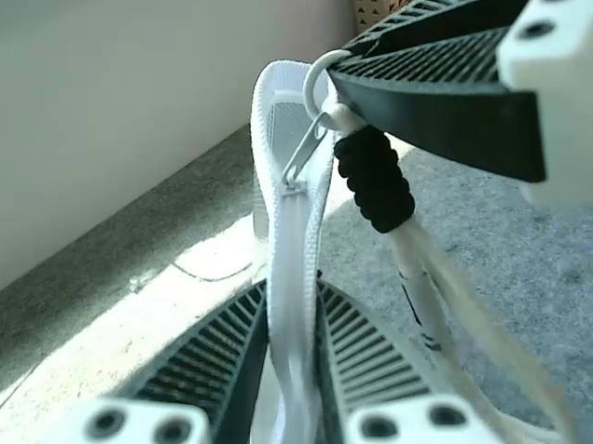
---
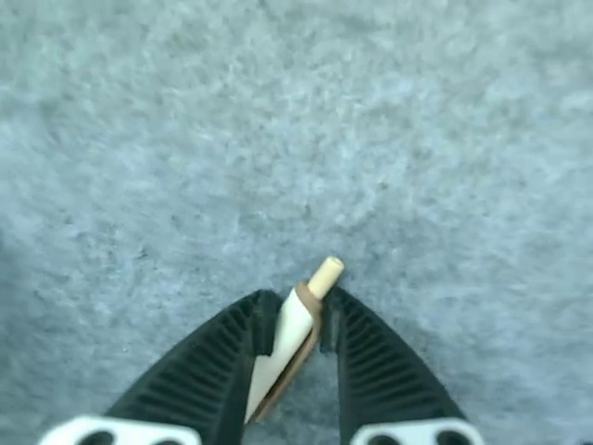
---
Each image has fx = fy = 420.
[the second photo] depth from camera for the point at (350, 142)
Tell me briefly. Somewhere near 107 mm.
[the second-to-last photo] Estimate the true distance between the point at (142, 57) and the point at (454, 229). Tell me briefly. Straight line: 353 mm.
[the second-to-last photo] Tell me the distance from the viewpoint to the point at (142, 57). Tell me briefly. Roughly 439 mm.
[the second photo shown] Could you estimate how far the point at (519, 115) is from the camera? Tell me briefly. Close to 102 mm.
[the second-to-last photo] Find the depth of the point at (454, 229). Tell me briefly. Looks like 350 mm.
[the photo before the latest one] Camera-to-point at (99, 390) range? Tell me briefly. 330 mm or so.
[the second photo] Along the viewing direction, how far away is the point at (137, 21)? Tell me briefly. Looks like 101 mm.
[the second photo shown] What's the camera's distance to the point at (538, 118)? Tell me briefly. Looks like 102 mm.
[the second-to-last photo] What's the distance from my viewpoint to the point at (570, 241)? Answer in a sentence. That's 315 mm.
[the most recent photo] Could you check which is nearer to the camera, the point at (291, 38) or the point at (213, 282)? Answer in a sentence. That's the point at (291, 38).
